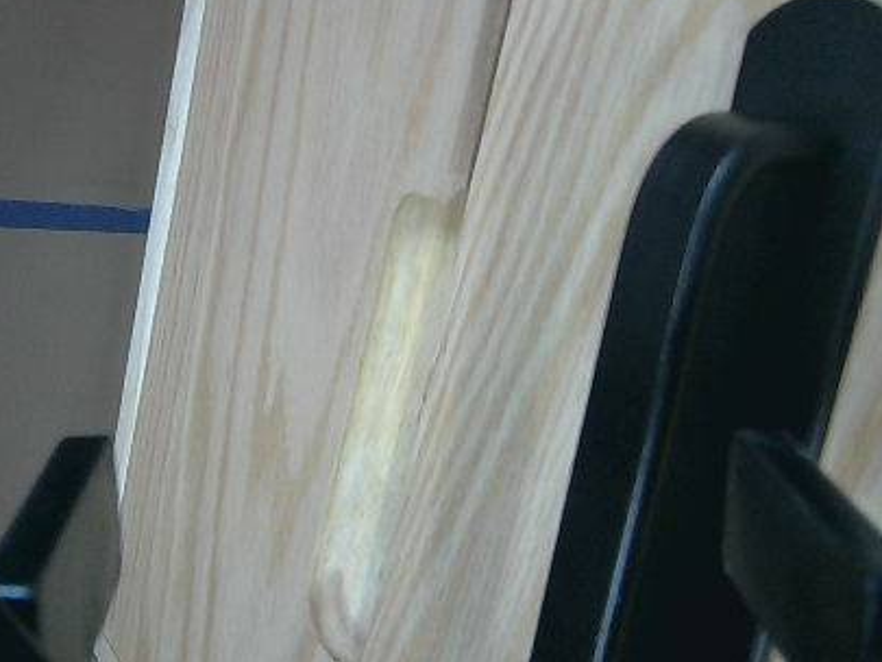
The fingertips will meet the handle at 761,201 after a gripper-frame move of 4.9 centimeters to the right, 4.2 centimeters up and 0.1 centimeters back.
